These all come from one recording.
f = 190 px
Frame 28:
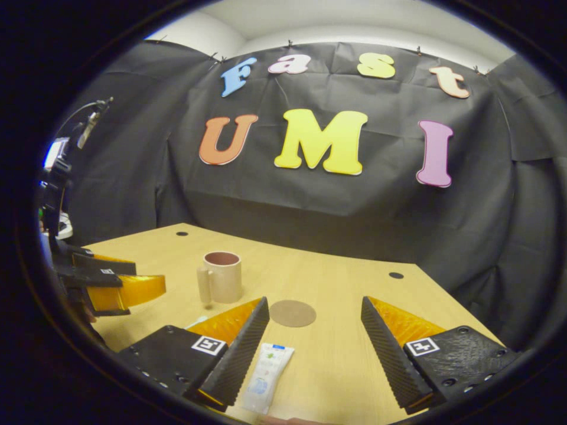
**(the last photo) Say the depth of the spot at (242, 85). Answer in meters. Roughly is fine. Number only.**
0.90

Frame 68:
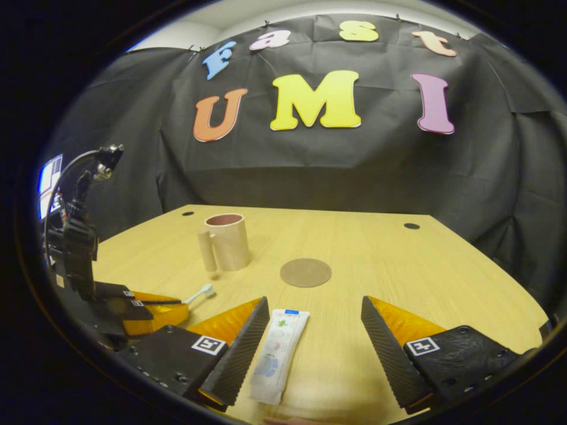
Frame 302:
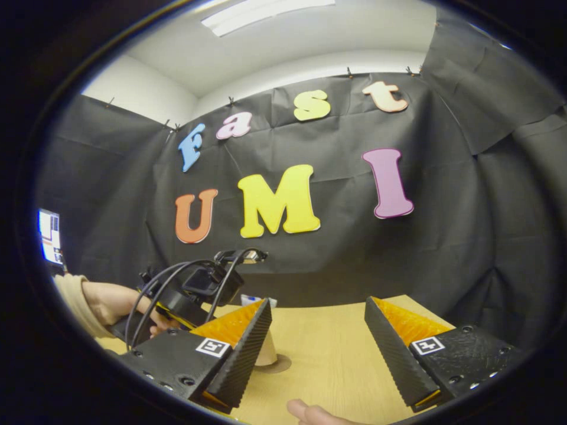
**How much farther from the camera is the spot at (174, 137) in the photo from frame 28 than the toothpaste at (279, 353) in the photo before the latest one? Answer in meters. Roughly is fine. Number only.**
0.81

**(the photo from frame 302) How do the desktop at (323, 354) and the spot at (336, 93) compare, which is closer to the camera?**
desktop at (323, 354)

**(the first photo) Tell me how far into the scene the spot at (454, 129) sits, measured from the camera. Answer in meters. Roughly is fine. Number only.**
0.45

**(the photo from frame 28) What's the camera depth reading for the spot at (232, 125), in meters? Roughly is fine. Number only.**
0.88

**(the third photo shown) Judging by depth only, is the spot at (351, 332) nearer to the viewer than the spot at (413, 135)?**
Yes

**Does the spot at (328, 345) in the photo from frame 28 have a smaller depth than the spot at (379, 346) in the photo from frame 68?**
No

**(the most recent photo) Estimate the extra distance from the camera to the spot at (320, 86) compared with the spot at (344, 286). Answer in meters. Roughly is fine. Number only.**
0.27

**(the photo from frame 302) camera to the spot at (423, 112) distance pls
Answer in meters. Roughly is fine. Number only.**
0.56

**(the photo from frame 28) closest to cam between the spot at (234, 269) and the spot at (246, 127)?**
spot at (234, 269)

